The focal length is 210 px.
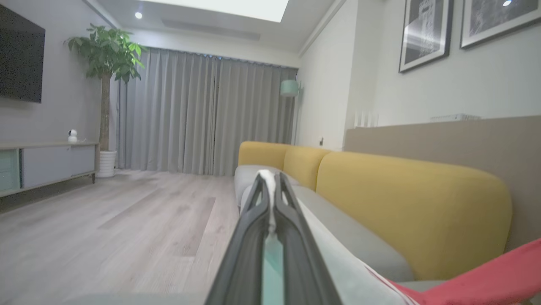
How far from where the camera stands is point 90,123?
271.5 cm

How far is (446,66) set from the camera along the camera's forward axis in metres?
1.262

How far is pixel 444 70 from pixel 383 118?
59.6cm

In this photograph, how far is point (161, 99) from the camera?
3442 mm

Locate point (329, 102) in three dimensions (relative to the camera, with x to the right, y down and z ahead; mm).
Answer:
(668, -655, 2305)

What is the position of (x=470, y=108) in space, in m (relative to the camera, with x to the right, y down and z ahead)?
(1.117, -0.295, 1.100)

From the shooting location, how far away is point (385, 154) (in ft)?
4.564

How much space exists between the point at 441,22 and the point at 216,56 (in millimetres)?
3146

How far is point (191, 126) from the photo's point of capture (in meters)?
3.547

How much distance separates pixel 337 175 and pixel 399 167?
1.620 ft

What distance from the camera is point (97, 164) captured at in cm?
242.9

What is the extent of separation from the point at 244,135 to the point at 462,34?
9.912 feet

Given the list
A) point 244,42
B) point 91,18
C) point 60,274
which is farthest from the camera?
point 244,42

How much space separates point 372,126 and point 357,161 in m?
0.871

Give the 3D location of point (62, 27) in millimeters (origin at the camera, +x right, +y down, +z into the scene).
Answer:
(-2260, -1454, 2094)

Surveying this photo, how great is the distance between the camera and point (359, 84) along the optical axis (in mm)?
1920

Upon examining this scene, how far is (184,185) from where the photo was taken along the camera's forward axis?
277.2cm

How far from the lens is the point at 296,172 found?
2209 mm

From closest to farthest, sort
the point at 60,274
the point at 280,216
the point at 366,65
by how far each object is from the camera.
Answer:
the point at 280,216 → the point at 60,274 → the point at 366,65

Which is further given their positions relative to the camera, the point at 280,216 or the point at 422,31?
the point at 422,31

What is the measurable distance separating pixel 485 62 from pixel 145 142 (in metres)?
4.074

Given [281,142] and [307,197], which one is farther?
[281,142]

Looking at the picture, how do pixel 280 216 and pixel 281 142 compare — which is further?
pixel 281 142
